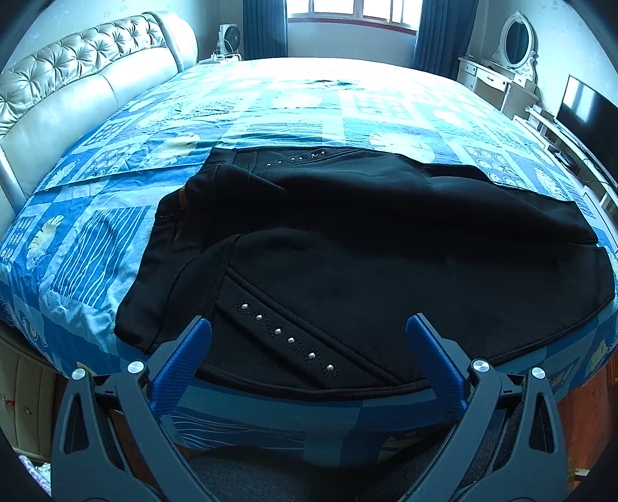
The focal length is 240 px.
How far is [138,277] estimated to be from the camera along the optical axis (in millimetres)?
195

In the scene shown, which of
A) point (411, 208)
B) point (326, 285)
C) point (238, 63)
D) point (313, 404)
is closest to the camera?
point (313, 404)

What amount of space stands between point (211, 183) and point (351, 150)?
0.206m

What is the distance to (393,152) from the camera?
351 millimetres

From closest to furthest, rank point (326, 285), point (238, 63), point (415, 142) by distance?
point (326, 285)
point (415, 142)
point (238, 63)

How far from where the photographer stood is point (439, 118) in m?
0.506

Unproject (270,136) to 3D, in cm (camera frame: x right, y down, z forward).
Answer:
(-6.5, -19.6, 37.6)

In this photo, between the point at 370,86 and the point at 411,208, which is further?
the point at 370,86

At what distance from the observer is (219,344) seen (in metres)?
0.156

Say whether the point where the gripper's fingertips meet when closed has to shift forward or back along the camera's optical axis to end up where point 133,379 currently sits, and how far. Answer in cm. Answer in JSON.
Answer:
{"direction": "back", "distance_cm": 7.6}

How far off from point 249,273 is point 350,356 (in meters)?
0.103

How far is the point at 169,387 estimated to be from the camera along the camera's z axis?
0.065m

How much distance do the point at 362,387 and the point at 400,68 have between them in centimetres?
157.9

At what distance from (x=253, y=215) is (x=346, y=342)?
0.150 meters

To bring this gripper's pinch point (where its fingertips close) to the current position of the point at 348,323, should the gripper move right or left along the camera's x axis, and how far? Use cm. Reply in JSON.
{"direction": "right", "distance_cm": 2.9}

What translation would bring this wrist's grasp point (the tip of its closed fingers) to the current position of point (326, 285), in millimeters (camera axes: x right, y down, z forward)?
(14, -7, 55)

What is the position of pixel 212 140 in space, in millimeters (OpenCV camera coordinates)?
(-177, -202, 381)

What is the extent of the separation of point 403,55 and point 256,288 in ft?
10.907

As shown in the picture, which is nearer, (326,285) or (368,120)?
(326,285)

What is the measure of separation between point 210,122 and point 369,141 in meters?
0.349

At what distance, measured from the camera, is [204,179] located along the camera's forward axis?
0.778 feet

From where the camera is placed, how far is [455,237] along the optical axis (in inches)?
8.84

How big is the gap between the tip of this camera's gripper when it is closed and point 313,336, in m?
0.042

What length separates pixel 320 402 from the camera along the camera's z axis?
148 millimetres

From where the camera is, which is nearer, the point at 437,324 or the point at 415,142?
the point at 437,324

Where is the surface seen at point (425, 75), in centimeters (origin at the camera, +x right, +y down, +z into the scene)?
(70.7, -105.7, 102.2)

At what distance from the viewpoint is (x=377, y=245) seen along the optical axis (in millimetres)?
215
